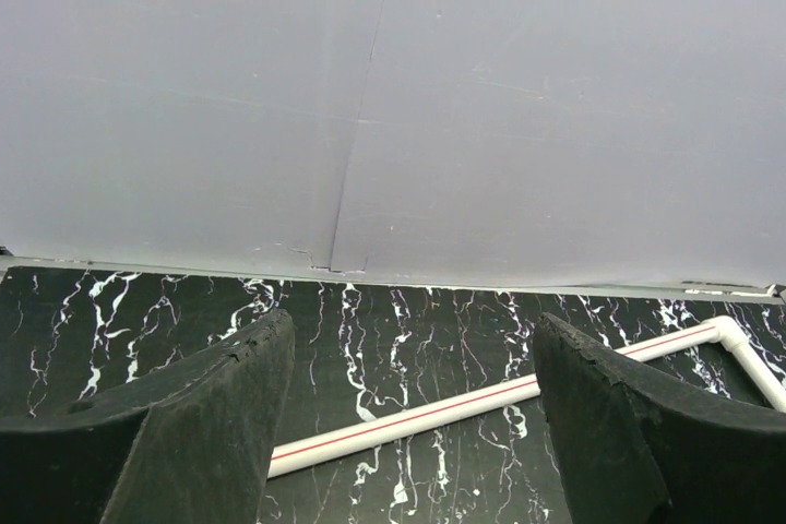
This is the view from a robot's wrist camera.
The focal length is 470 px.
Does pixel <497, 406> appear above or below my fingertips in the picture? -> below
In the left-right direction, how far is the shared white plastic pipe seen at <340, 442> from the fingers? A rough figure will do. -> left by 3 inches
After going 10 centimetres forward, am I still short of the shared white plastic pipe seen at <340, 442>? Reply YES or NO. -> NO
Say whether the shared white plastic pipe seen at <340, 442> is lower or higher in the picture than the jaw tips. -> lower
